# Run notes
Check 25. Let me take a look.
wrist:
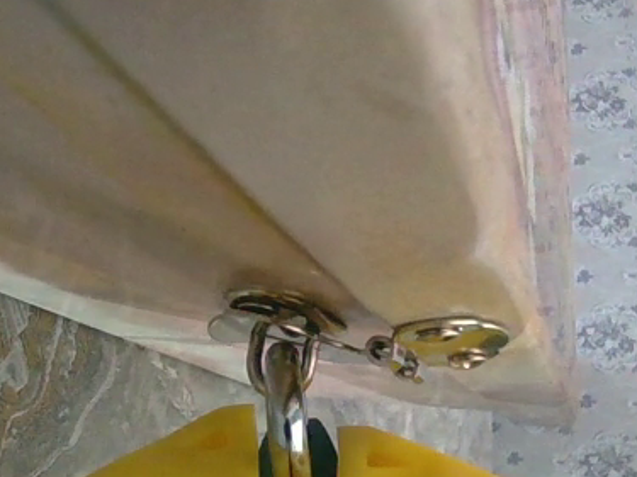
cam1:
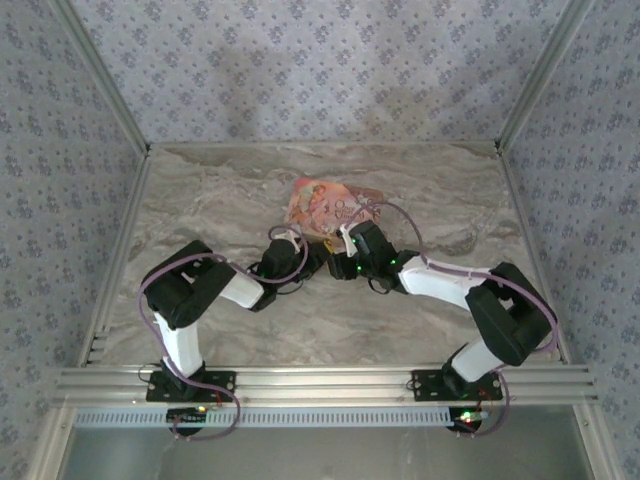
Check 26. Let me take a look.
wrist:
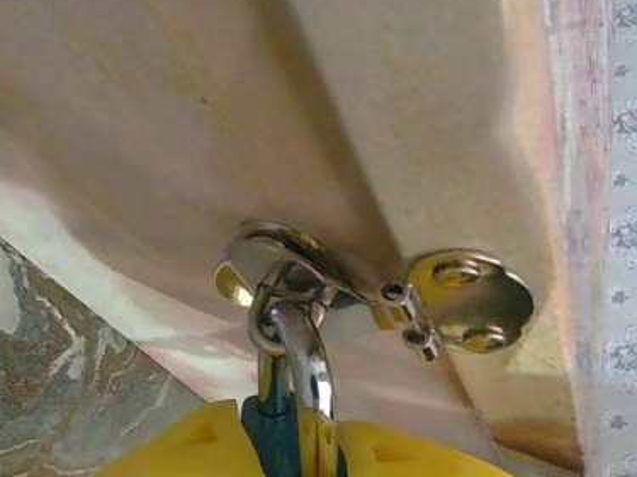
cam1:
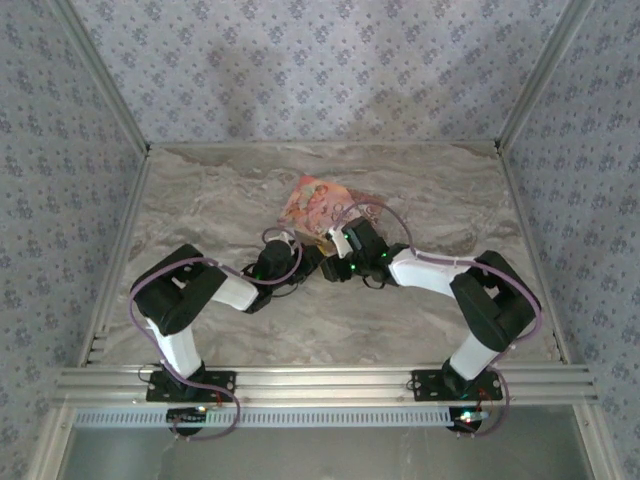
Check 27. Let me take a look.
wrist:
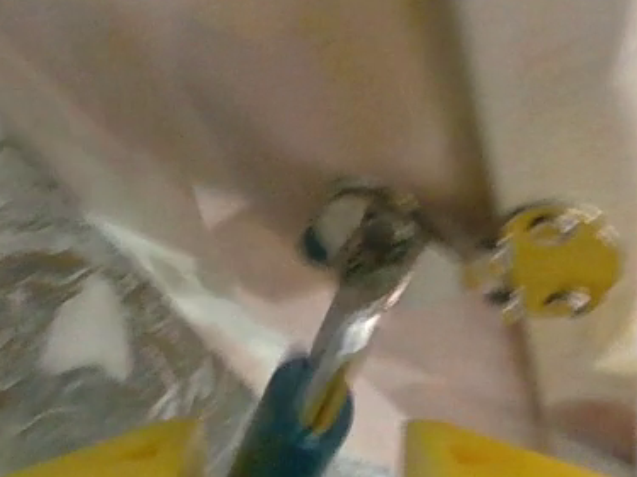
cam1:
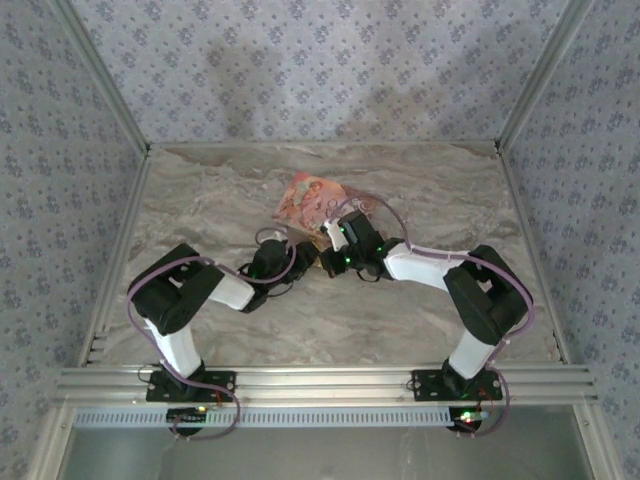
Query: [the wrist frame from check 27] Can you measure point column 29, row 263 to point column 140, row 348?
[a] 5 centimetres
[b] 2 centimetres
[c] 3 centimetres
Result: c
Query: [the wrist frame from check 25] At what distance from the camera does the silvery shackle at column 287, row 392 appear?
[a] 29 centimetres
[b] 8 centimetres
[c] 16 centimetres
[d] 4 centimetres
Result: b
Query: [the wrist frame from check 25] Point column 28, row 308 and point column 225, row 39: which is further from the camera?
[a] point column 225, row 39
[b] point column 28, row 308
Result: b
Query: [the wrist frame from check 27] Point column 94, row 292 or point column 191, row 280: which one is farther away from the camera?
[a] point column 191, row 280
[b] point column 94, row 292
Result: a
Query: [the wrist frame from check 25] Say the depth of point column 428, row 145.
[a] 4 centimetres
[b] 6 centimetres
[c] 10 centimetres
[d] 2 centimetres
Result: b
